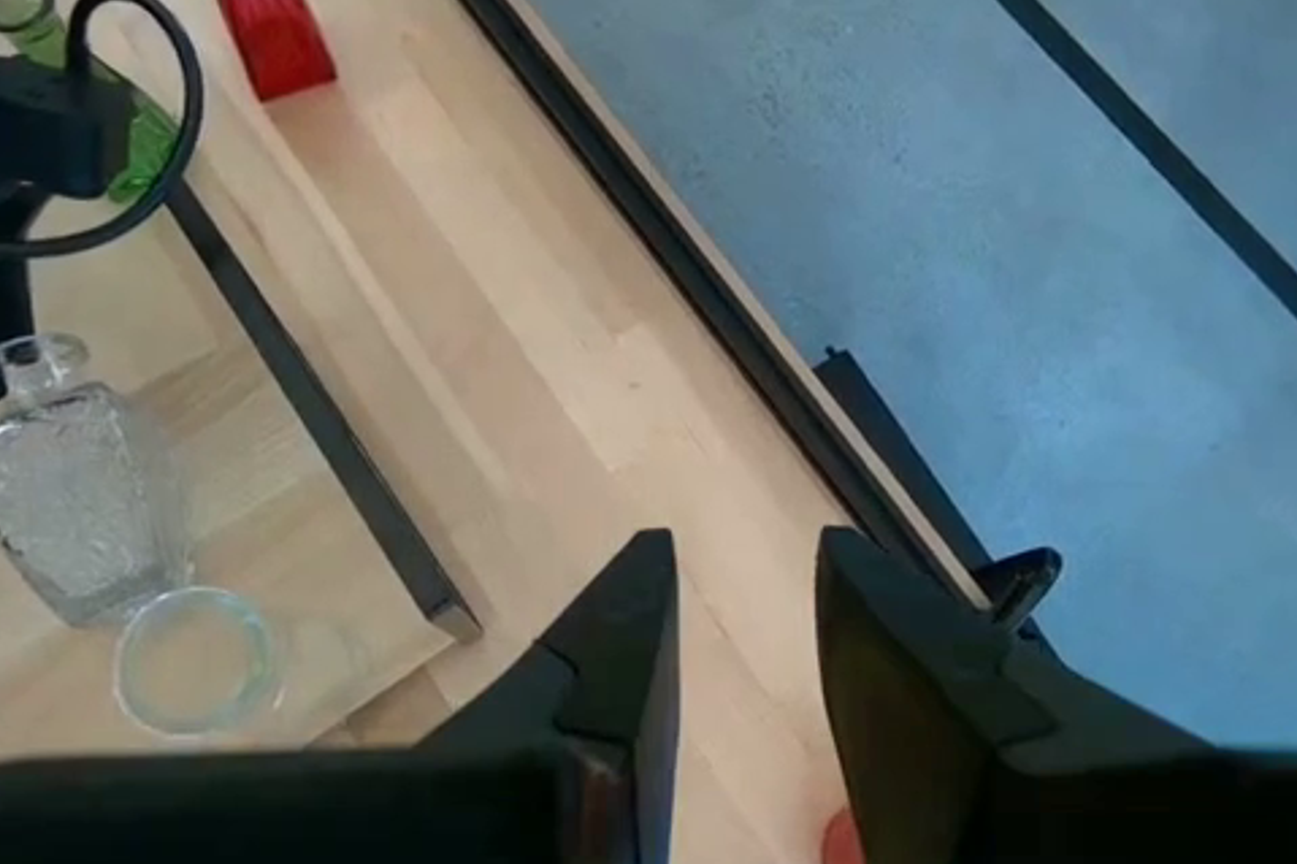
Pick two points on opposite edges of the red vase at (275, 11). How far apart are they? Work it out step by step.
Real size: about 4.5 cm
Edges: (232, 29), (305, 0)
Size in the image = sqrt((305 - 232)^2 + (29 - 0)^2) = 79 px
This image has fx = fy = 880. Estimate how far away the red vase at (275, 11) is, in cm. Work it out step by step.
Distance from the camera = focal length * real size / size in the image = 880 * 4.5 / 79 = 50.1 cm
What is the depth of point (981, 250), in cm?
156.5
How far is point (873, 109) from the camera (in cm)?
163.2
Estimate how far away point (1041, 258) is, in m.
1.574
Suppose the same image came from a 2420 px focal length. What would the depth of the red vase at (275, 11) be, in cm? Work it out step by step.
Distance from the camera = focal length * real size / size in the image = 2420 * 4.5 / 79 = 137.8 cm
